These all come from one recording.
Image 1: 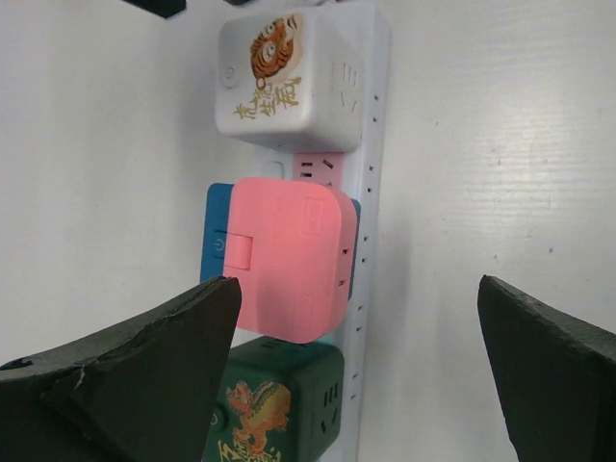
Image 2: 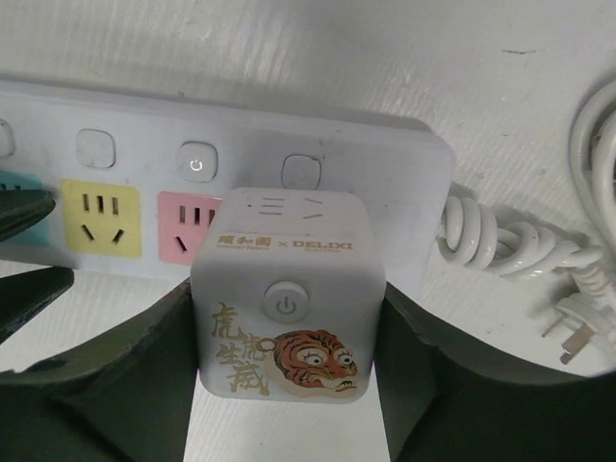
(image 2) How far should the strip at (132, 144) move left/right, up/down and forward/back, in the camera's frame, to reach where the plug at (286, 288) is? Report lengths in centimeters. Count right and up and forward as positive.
[+6.0, -4.9, -4.5]
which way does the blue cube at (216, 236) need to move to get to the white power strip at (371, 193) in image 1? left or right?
right
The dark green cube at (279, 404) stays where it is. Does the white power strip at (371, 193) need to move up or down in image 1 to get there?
down
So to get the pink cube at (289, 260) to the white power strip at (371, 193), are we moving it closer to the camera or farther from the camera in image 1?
farther
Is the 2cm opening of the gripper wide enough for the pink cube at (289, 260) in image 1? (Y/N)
N
